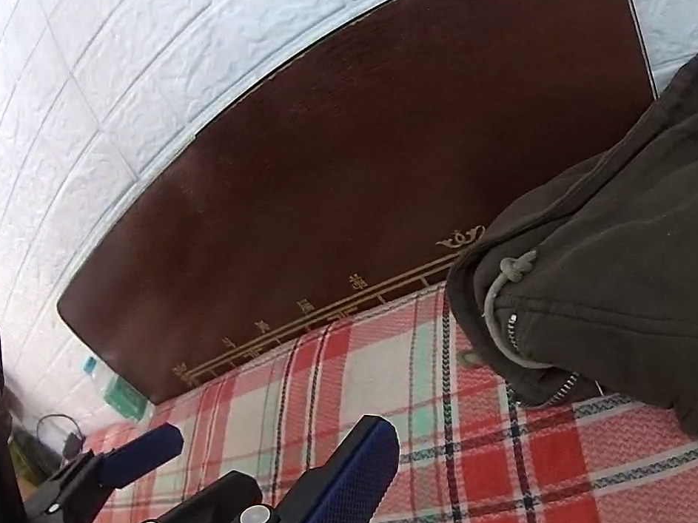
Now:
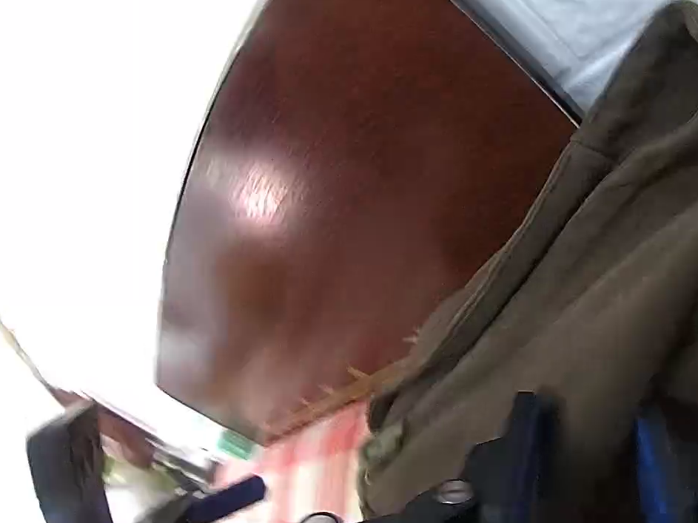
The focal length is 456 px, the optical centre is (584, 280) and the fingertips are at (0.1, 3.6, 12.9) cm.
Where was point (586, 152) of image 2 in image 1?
[661, 112]
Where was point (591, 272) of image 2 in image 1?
[659, 172]
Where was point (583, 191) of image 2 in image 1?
[656, 132]
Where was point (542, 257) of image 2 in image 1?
[629, 162]
